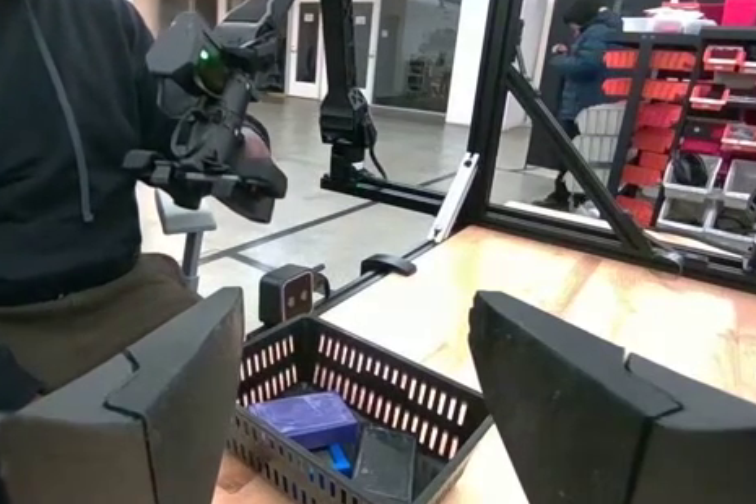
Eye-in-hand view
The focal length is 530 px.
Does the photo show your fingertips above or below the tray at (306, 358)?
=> above
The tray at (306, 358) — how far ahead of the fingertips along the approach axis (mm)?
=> 231
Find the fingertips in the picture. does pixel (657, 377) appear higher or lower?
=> lower
